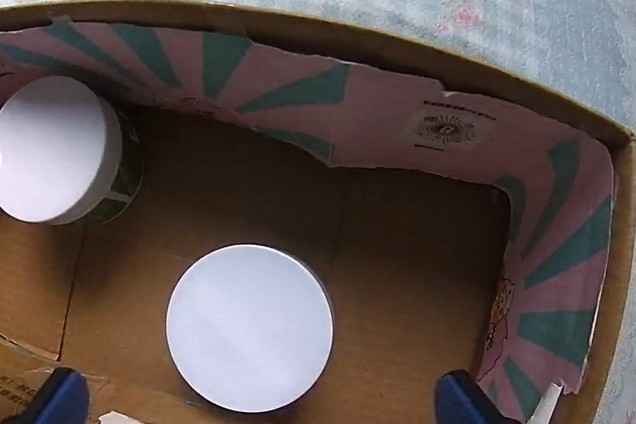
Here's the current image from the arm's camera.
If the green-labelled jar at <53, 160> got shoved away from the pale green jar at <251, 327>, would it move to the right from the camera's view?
No
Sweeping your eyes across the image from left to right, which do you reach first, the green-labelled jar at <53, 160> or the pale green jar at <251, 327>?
The green-labelled jar
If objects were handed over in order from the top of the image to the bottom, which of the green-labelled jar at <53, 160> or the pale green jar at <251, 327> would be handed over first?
The green-labelled jar
